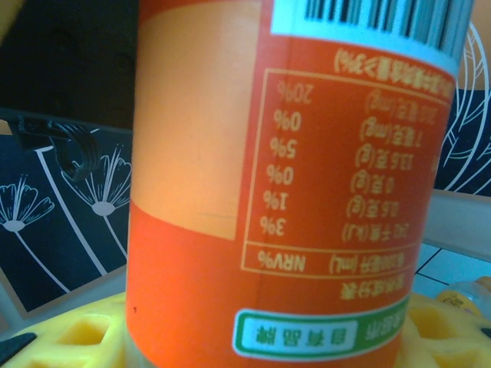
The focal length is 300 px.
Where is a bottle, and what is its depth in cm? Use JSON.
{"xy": [290, 118], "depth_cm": 4.3}
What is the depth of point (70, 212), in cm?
58.2
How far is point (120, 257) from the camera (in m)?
0.647
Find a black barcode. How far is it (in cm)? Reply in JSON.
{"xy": [435, 23], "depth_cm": 4.6}
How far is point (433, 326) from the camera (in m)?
0.065
